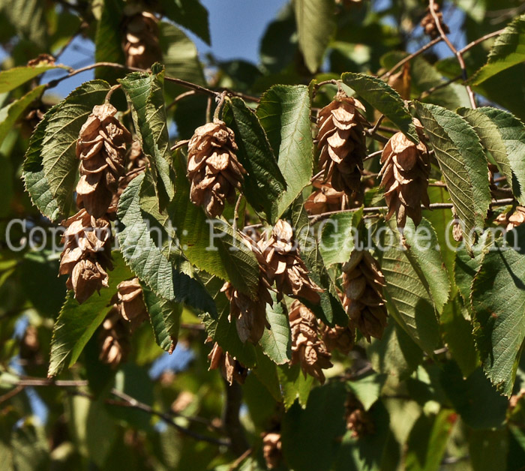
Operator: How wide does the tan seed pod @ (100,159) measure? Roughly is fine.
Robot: Something like 19 millimeters.
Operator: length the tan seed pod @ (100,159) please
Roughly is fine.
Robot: Approximately 47 millimeters.
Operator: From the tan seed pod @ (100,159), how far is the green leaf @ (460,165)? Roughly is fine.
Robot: Looks like 147 millimeters.
